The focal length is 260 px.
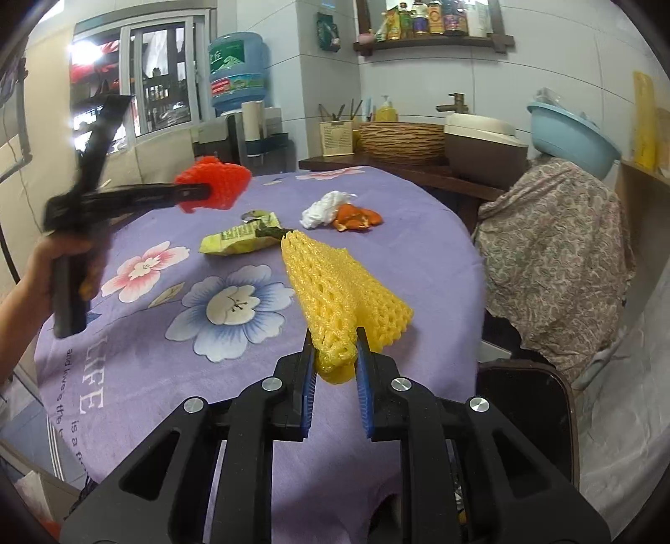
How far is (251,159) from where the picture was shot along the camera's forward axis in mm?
974

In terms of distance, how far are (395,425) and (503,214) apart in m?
0.699

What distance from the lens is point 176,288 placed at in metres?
0.280

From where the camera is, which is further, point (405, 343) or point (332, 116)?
point (332, 116)

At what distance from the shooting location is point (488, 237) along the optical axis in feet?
2.080

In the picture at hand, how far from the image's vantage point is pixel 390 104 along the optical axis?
1.031 m

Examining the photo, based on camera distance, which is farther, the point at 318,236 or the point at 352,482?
the point at 318,236

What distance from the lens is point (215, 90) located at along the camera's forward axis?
2.777 ft

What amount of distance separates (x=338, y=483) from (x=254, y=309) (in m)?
0.176

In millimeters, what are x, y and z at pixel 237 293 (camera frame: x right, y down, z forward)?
(-105, 25, 264)

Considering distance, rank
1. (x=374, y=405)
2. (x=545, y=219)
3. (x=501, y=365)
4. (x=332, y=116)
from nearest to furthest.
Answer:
(x=374, y=405), (x=501, y=365), (x=545, y=219), (x=332, y=116)

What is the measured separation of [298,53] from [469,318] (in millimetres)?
1133

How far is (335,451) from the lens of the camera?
0.129m

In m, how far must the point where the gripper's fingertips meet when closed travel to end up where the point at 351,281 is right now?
0.041

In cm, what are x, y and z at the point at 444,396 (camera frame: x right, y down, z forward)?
(8.2, 9.4, 16.5)

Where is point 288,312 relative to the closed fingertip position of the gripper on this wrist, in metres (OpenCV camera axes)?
(-0.044, 0.003, 0.106)

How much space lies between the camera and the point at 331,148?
1024mm

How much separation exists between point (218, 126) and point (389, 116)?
30.17 inches

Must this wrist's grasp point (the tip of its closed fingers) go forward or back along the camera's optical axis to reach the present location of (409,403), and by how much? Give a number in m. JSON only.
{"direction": "back", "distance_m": 0.061}

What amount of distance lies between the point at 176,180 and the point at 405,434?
27.6cm

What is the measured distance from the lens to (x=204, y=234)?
398 mm

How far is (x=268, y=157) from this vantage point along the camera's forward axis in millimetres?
1014

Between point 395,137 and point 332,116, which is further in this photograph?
point 332,116

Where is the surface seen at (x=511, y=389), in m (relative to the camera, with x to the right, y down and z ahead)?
(0.305, 0.206, 0.333)

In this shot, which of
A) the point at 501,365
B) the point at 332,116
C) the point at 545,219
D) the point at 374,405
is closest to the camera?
the point at 374,405

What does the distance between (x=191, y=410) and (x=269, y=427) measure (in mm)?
25

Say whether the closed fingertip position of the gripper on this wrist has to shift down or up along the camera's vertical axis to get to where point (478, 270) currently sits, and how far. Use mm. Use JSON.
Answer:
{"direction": "up", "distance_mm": 36}
